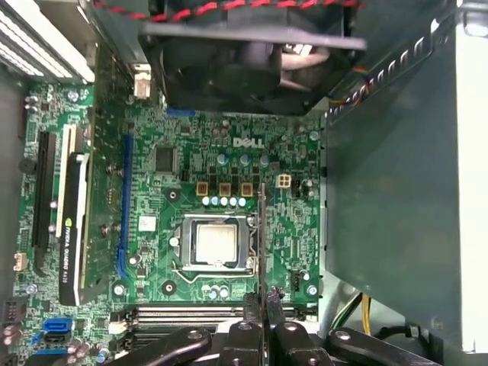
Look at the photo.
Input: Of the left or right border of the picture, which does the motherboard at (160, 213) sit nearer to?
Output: Left
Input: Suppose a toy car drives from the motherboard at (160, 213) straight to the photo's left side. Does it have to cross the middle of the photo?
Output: No
